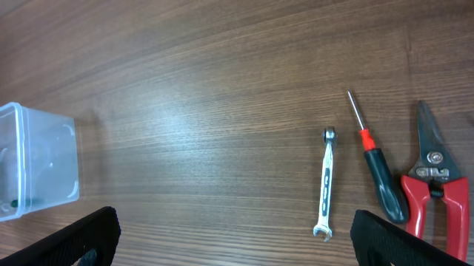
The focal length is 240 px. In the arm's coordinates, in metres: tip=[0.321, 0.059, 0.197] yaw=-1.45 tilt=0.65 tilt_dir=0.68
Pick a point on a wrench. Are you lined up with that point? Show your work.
Wrench: pixel (329, 135)
Spot straight below the gripper: (300, 178)
Gap right in the picture ≈ 0.034 m
Gap up in the picture ≈ 0.048 m
Picture right, in the arm's axes = (cos(yaw), sin(yaw)) = (cos(-1.45), sin(-1.45)) = (0.121, -0.993)
Picture up, in the arm's axes = (-sin(yaw), cos(yaw)) = (0.993, 0.121)
Move = gap right × picture right + gap up × picture up = 0.034 × (0.121, -0.993) + 0.048 × (0.993, 0.121) = (0.052, -0.028) m
Goal = tip + move = (0.321, 0.059) + (0.052, -0.028) = (0.373, 0.031) m
Length of the move = √(0.052² + (-0.028)²) = 0.059 m
Lined up (within 0.02 m)? 0.059 ≥ 0.02, so no
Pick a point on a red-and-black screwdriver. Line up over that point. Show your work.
Red-and-black screwdriver: pixel (392, 200)
Spot straight below the gripper: (300, 178)
Gap right in the picture ≈ 0.092 m
Gap up in the picture ≈ -0.017 m
Picture right, in the arm's axes = (cos(yaw), sin(yaw)) = (cos(-1.45), sin(-1.45)) = (0.121, -0.993)
Picture up, in the arm's axes = (-sin(yaw), cos(yaw)) = (0.993, 0.121)
Move = gap right × picture right + gap up × picture up = 0.092 × (0.121, -0.993) + (-0.017) × (0.993, 0.121) = (-0.006, -0.093) m
Goal = tip + move = (0.321, 0.059) + (-0.006, -0.093) = (0.315, -0.034) m
Length of the move = √((-0.006)² + (-0.093)²) = 0.093 m
Already lined up (within 0.02 m)? 0.093 ≥ 0.02, so no
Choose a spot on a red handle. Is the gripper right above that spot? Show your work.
Red handle: pixel (456, 189)
Spot straight below the gripper: (300, 178)
Gap right in the picture ≈ 0.144 m
Gap up in the picture ≈ -0.003 m
Picture right, in the arm's axes = (cos(yaw), sin(yaw)) = (cos(-1.45), sin(-1.45)) = (0.121, -0.993)
Picture up, in the arm's axes = (-sin(yaw), cos(yaw)) = (0.993, 0.121)
Move = gap right × picture right + gap up × picture up = 0.144 × (0.121, -0.993) + (-0.003) × (0.993, 0.121) = (0.014, -0.143) m
Goal = tip + move = (0.321, 0.059) + (0.014, -0.143) = (0.335, -0.084) m
Length of the move = √(0.014² + (-0.143)²) = 0.144 m
Lined up (within 0.02 m)? 0.144 ≥ 0.02, so no
